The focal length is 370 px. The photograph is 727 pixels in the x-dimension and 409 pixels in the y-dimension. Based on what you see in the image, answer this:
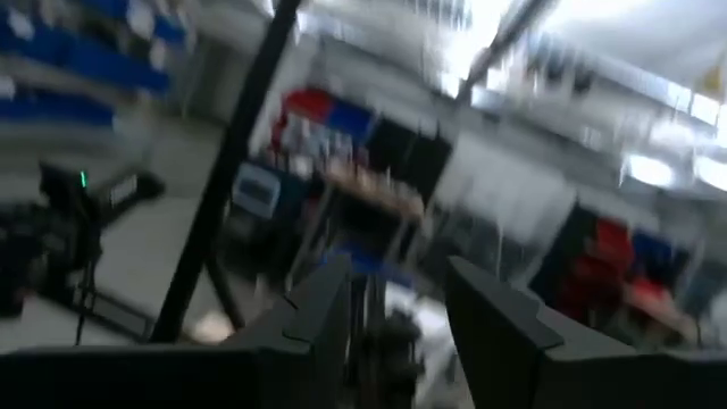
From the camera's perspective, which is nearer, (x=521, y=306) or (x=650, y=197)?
(x=521, y=306)

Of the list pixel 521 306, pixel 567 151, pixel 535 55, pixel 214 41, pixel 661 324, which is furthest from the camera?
pixel 214 41

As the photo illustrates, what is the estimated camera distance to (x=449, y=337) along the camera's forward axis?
1.701 metres

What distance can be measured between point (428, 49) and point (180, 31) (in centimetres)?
234.3

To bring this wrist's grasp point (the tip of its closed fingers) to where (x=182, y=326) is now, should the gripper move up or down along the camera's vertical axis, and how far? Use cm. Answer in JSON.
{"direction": "down", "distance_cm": 22.6}

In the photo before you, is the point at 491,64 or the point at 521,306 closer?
the point at 521,306

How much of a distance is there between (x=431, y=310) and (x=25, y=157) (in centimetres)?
313.0

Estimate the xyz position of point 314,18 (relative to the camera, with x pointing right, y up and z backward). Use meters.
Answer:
(-0.455, 1.645, -3.192)

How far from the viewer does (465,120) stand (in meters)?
3.519

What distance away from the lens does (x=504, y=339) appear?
0.228 ft

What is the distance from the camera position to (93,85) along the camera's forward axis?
309.4 centimetres

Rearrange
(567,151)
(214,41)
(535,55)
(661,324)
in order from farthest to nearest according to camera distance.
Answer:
(214,41)
(567,151)
(661,324)
(535,55)

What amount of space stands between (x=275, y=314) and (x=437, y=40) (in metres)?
3.386

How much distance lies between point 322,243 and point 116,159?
2260 mm

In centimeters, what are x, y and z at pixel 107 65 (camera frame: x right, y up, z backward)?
(-213.1, 116.7, -299.3)

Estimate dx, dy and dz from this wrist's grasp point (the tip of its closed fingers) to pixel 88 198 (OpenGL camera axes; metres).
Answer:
(-0.515, 0.035, -0.551)

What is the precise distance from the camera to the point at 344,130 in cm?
318.1

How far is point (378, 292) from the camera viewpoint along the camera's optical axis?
2.515ft

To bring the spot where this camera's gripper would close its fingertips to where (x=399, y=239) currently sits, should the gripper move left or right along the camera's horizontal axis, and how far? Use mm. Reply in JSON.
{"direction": "right", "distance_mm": 238}

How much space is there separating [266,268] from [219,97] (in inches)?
101.18

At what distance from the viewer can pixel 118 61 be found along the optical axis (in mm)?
3068

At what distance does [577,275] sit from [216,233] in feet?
13.073

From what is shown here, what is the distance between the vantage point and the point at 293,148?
9.248 ft

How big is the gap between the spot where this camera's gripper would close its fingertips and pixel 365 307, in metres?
0.649

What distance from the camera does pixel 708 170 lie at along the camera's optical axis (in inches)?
128.89

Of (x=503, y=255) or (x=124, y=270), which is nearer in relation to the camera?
(x=124, y=270)

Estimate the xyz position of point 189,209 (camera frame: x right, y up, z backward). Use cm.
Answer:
(-166.5, -2.4, -344.0)
